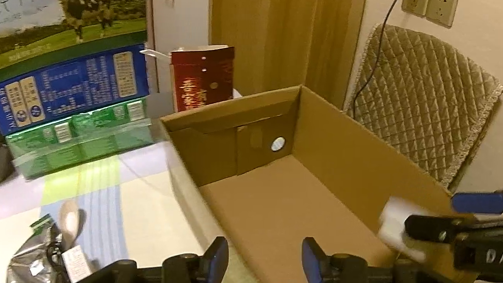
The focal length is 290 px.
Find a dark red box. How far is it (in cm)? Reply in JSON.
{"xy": [203, 78], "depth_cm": 42.2}
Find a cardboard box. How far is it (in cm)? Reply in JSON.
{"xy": [368, 167], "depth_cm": 34.8}
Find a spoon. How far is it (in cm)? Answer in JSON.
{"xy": [71, 221], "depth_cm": 32.7}
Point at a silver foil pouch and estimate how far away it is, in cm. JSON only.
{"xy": [29, 271], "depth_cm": 23.5}
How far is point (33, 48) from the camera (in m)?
0.274
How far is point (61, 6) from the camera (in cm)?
26.1
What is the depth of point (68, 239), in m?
0.313
